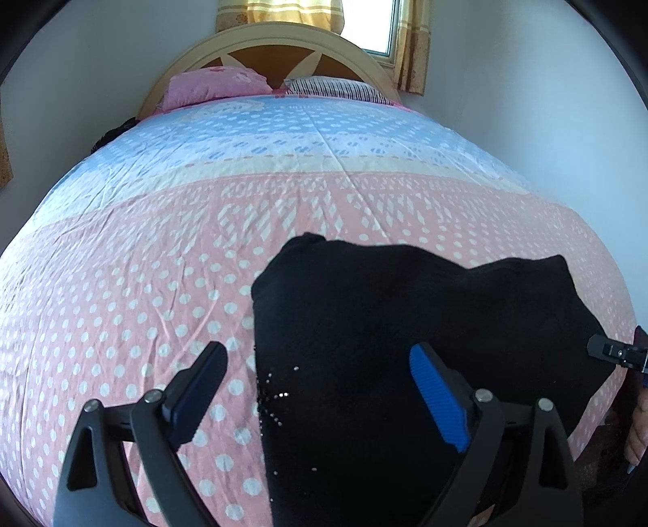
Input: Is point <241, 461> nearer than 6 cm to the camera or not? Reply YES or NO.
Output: NO.
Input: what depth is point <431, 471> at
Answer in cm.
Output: Estimated at 8.6 cm.
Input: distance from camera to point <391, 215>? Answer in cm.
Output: Close to 26.4 cm.
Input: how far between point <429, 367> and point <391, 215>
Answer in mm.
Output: ~206 mm
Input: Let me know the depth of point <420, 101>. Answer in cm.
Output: The camera is 153.2 cm from point <420, 101>.
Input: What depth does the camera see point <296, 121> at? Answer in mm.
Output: The depth is 584 mm.
